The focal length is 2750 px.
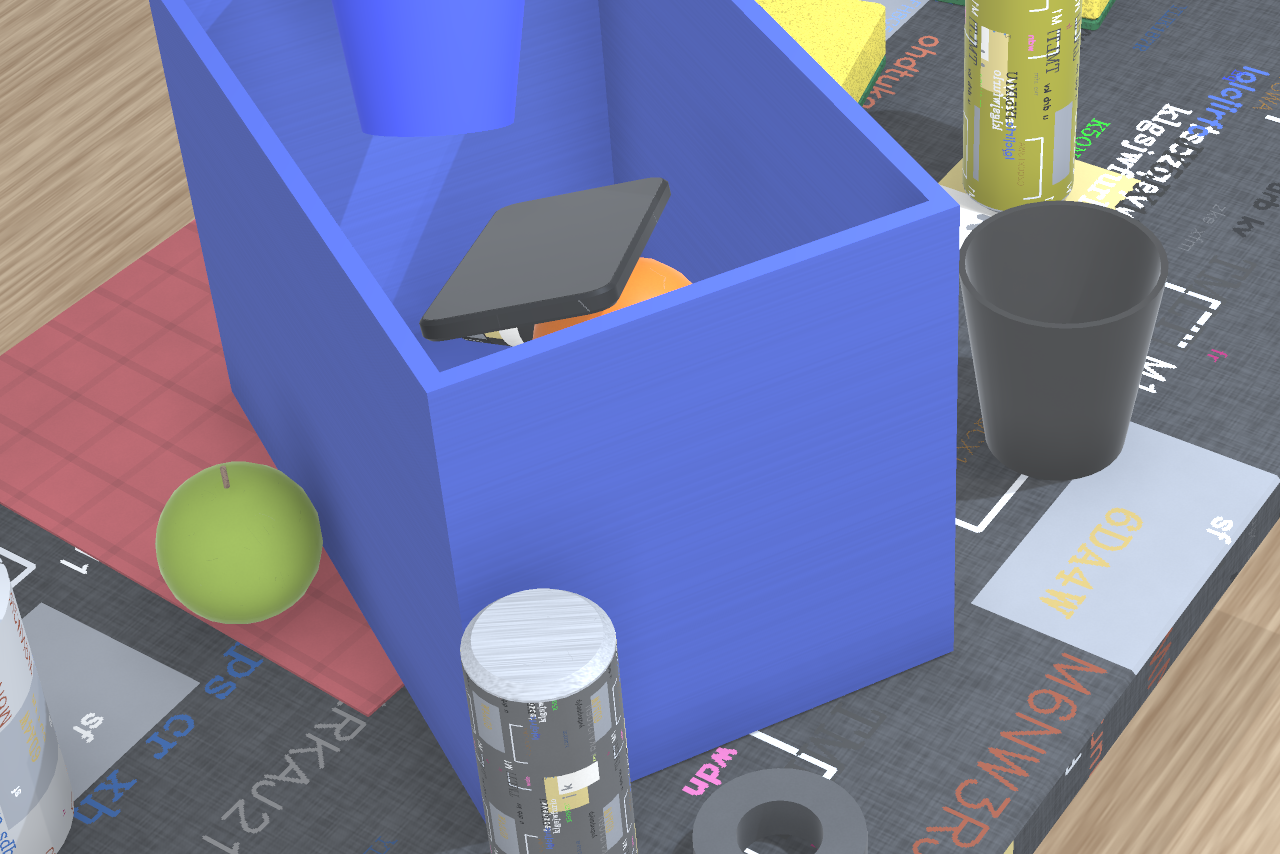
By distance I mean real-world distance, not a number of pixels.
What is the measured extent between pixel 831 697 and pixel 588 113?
1.011ft

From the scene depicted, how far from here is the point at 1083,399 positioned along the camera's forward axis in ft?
3.708

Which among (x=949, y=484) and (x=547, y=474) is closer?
(x=547, y=474)

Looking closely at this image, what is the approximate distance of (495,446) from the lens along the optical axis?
3.019ft

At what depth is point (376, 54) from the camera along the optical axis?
107.3 centimetres

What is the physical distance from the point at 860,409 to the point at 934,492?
6.3 cm

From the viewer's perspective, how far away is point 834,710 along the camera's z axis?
107.7cm

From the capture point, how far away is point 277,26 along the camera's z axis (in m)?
1.136

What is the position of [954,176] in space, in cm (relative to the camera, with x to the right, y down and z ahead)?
(15.3, -12.2, 133.7)

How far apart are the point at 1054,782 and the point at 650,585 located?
0.587 ft

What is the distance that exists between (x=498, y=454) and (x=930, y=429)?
17.8 cm

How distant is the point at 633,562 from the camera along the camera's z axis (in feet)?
3.224

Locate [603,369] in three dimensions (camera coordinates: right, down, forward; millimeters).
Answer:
(-12, -19, 921)

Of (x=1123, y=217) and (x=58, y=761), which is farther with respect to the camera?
(x=1123, y=217)

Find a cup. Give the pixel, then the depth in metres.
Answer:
[1056, 370], 1.117 metres

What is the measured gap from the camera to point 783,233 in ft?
3.579

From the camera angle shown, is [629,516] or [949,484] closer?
[629,516]

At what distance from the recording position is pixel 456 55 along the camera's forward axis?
1069 mm
